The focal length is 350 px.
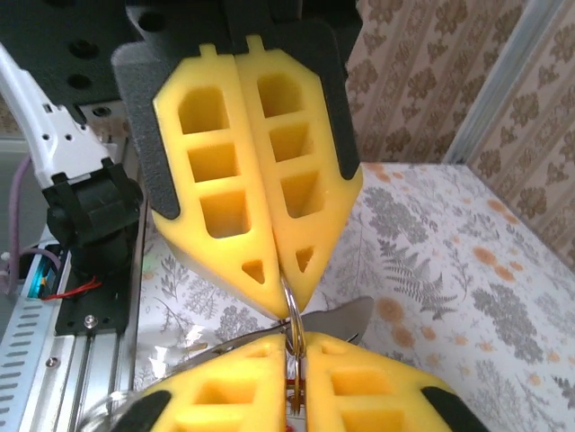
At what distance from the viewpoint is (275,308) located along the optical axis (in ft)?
0.27

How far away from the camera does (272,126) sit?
3.21 inches

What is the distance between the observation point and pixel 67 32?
0.09 m

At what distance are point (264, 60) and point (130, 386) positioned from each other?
1.230ft

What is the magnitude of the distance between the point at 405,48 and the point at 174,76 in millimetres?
720

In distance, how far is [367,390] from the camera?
72mm

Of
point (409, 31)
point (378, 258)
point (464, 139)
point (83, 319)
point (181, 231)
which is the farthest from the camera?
point (464, 139)

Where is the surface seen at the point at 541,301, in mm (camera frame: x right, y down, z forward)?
(393, 133, 542)

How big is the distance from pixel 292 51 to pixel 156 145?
1.52 inches

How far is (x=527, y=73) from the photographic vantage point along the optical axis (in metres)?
0.72

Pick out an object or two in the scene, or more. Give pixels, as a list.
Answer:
- thin metal keyring (292, 310)

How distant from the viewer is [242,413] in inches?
2.28

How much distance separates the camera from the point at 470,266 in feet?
1.88

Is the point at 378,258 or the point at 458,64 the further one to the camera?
the point at 458,64

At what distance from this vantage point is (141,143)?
0.244 feet

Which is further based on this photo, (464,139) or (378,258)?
(464,139)

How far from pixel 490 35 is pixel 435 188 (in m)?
0.33

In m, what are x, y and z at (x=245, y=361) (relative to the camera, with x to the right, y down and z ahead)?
(-0.009, 0.031, 0.074)
